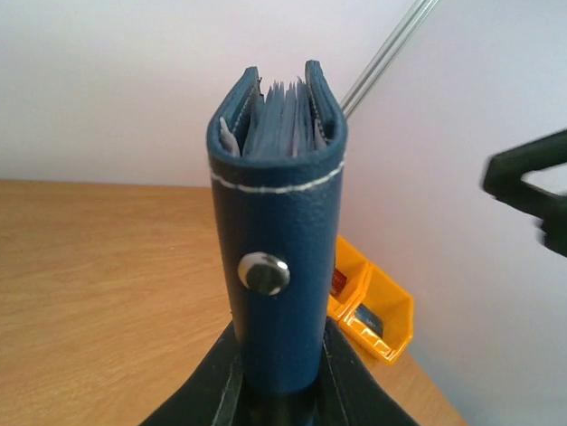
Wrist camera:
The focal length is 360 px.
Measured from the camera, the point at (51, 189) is 0.516 metres away.
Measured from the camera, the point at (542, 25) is 0.629 metres away.
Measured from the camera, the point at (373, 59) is 0.794 metres away.
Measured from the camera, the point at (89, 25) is 0.415 metres away.
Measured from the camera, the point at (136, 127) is 0.555 metres away.
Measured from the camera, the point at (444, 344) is 0.743 metres away.
